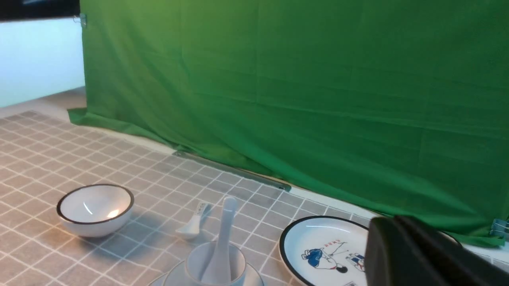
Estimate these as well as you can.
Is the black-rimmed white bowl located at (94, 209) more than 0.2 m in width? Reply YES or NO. NO.
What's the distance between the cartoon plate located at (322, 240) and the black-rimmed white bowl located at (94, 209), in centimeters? They're about 38.5 cm apart.
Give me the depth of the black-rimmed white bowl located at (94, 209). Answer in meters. Somewhere near 0.598 m.
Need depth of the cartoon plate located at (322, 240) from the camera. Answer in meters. Its depth is about 0.619 m.
